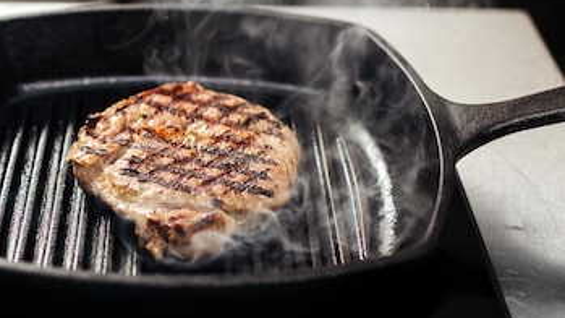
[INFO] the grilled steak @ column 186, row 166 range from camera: 83.0 centimetres
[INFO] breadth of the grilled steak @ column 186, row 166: 11.5 centimetres
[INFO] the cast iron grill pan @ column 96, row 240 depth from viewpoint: 80.0 centimetres
